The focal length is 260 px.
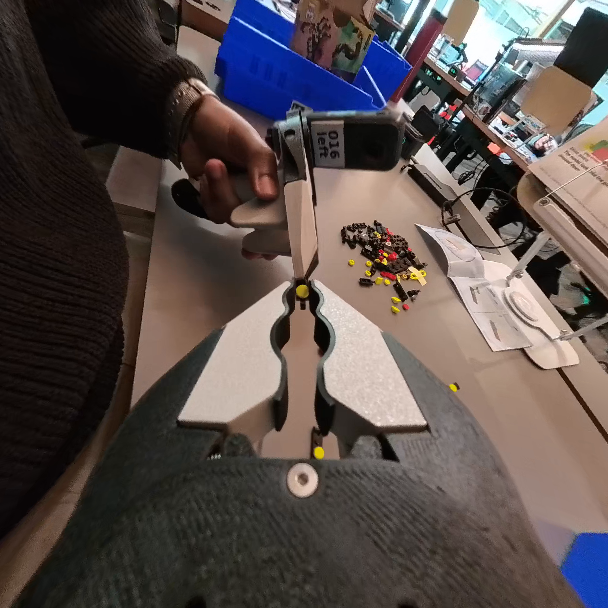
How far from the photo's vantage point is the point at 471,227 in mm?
609

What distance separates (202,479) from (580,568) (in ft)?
1.180

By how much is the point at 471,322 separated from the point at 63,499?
1.534ft

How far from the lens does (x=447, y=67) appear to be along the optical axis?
7.553 feet

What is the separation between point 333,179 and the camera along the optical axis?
453 mm

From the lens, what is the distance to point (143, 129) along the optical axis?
0.238 m

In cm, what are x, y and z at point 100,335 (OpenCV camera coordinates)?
(-12.3, 1.9, 15.4)

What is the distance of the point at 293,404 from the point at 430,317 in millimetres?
240

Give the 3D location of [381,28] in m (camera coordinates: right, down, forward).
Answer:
(1.050, -3.731, 3.461)

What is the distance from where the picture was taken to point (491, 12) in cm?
419.3

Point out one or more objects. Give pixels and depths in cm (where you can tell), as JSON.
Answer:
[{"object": "blue bin", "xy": [296, 75], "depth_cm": 41.9}, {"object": "cardboard box", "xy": [332, 39], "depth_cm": 47.0}, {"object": "yellow stud", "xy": [319, 454]}, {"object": "table", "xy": [329, 204], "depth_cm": 40.4}, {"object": "paper booklet", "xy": [477, 286], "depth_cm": 44.3}]

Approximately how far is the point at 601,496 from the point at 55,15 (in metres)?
0.696

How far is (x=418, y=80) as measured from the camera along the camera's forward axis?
2.758m

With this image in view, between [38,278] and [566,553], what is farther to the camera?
[566,553]

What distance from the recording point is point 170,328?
0.665 ft

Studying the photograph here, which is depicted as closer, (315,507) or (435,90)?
(315,507)

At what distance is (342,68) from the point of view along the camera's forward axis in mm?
507

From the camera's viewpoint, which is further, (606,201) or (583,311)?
(583,311)
